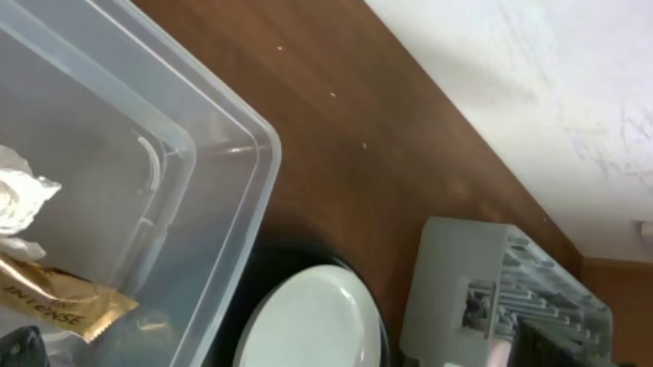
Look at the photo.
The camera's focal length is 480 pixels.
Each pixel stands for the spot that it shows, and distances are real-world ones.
Q1. Distance from the spot at <254, 22> to the spot at <398, 18>? Round it.
A1. 20 cm

Q2. I need the actual distance from the spot at <261, 350> to the spot at <639, 297>, not the on-screen one. Round it.
A2. 94 cm

Q3. What's the distance between the spot at <555, 176> and the spot at <612, 233>? Round it.
A3. 25 cm

Q4. Camera distance of the spot at <261, 350>? Round it.
A4. 41 cm

Q5. Between the spot at <612, 233> and the spot at <398, 18>, which is nearer the lens?
A5. the spot at <398, 18>

